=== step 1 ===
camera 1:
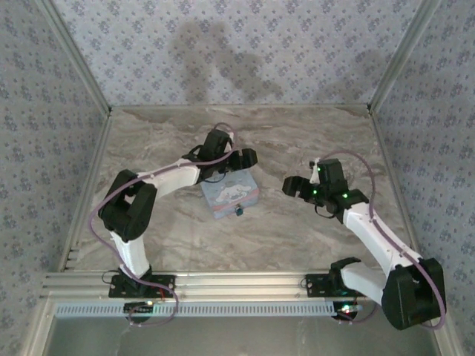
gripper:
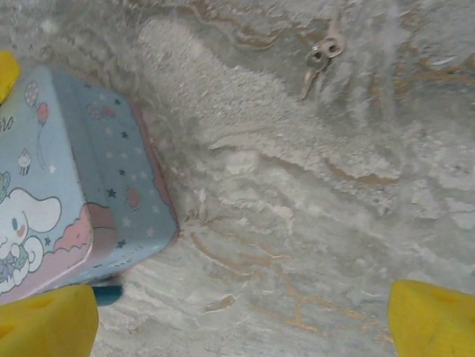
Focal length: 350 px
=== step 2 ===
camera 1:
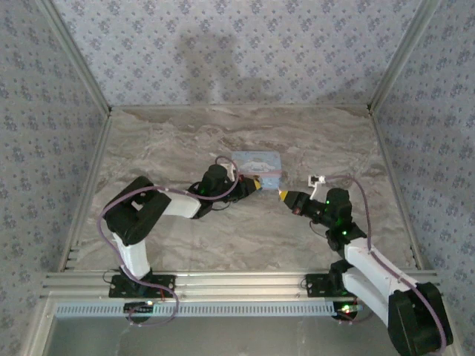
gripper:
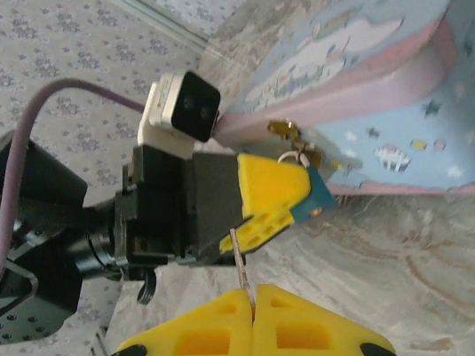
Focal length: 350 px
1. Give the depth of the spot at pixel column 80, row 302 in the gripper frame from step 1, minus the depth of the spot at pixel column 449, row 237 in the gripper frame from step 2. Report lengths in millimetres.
-104 millimetres
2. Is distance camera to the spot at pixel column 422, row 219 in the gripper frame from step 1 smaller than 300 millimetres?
Yes
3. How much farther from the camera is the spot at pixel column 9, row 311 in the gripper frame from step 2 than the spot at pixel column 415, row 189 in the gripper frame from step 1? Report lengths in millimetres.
48 millimetres
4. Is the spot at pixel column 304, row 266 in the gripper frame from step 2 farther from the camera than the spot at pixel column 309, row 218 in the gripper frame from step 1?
Yes
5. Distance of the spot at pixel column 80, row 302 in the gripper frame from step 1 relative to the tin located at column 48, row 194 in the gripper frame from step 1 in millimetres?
136 millimetres
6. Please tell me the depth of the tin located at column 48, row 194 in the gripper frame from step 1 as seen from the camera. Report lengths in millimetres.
203 millimetres
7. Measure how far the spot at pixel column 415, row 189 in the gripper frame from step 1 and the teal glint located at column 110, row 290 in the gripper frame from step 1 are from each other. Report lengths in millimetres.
223 millimetres
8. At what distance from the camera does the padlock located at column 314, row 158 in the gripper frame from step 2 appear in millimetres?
186 millimetres
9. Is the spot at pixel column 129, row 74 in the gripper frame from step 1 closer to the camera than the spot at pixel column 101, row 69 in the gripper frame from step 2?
Yes
